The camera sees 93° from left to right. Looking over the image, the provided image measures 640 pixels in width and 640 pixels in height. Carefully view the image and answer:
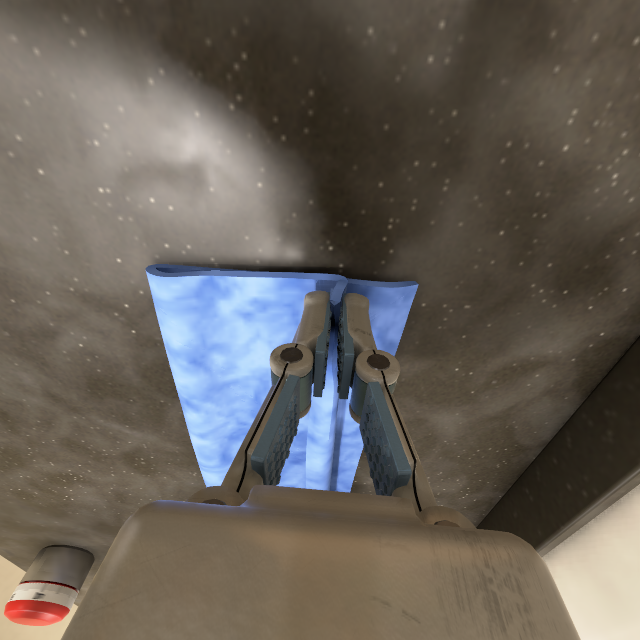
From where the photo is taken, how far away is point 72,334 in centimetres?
17.8

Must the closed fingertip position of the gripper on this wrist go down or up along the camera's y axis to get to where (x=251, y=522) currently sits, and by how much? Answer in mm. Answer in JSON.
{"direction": "down", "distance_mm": 29}

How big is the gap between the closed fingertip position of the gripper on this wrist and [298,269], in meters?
0.041

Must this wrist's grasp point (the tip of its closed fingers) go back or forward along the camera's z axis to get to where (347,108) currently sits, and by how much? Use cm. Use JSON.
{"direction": "back", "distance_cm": 2.0}

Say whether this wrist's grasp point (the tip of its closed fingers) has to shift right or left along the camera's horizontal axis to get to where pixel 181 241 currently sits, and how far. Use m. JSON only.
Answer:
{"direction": "left", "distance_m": 0.074}

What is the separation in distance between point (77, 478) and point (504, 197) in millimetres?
390

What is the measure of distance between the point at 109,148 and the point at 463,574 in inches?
6.78

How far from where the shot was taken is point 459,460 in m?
0.262

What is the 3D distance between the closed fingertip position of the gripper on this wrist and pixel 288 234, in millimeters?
52

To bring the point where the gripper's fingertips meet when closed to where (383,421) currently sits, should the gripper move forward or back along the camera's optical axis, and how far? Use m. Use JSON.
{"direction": "back", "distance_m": 0.053}

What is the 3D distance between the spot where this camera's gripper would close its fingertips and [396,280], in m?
0.049

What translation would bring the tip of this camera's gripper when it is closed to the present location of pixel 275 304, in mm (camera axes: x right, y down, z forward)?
(-30, -13, 22)

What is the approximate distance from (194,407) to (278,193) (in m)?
0.140

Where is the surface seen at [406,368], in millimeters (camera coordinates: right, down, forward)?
(57, 32, 197)

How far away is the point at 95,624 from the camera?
39 mm

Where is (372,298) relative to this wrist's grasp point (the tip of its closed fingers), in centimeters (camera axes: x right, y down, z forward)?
(2.1, -1.6, 2.3)

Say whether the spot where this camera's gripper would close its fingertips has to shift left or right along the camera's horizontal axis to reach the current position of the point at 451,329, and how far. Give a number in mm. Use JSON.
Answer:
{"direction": "right", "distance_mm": 72}

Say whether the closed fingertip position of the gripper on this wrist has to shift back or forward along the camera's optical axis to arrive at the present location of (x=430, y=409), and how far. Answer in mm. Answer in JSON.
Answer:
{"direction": "forward", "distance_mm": 85}

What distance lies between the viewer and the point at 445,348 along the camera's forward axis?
0.187 meters

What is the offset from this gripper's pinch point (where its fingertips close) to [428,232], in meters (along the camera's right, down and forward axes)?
(0.046, -0.047, 0.009)
